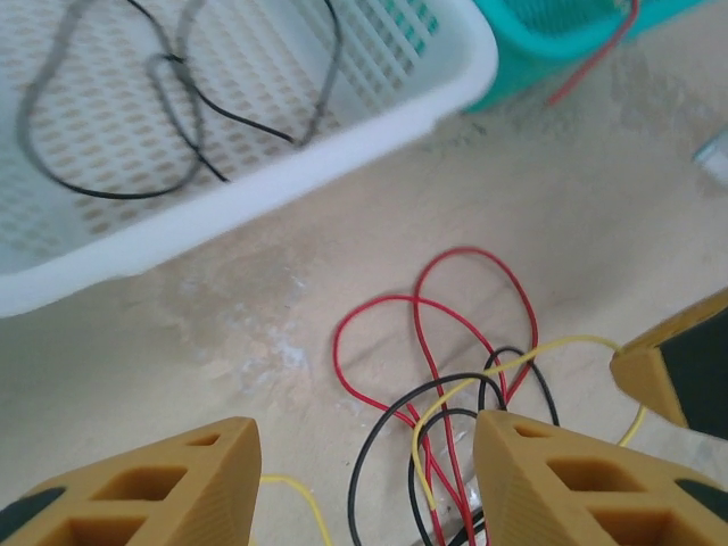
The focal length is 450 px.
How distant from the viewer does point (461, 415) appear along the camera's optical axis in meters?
0.265

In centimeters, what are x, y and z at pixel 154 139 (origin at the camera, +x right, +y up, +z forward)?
(-12.7, 8.1, 27.2)

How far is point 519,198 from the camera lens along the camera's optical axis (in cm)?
32.3

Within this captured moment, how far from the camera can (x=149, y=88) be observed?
282 millimetres

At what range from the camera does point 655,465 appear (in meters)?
0.067

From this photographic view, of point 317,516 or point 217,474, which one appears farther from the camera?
point 317,516

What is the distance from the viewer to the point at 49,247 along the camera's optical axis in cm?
22.5

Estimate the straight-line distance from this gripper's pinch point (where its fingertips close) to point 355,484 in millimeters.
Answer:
167

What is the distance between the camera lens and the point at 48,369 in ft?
0.750

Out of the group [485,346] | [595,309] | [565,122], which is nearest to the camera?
[485,346]

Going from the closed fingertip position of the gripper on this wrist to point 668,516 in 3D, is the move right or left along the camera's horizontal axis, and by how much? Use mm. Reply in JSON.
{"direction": "right", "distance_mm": 39}

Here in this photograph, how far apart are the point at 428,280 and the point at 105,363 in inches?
7.60

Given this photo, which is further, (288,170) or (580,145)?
(580,145)

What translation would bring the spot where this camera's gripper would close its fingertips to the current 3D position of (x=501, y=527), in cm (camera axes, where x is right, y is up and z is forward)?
(2.4, -1.2, -1.5)

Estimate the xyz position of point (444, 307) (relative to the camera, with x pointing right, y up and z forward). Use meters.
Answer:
(0.052, -0.023, 0.275)

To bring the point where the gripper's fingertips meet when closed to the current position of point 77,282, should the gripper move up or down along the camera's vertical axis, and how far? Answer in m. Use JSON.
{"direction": "up", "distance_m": 0.030}

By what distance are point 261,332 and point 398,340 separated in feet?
0.271

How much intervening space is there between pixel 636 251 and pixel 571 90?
14.5cm

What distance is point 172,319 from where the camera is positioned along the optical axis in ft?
0.816

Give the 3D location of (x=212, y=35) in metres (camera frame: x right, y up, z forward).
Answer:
(-0.102, 0.162, 0.304)

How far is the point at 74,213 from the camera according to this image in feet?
0.811

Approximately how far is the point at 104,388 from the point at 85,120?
0.161 metres

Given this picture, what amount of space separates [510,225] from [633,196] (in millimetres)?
116

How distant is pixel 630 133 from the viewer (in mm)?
366

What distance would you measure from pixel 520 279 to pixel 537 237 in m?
0.037

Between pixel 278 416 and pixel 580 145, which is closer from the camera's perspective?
pixel 278 416

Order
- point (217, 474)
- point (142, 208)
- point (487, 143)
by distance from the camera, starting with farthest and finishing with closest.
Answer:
point (487, 143)
point (142, 208)
point (217, 474)
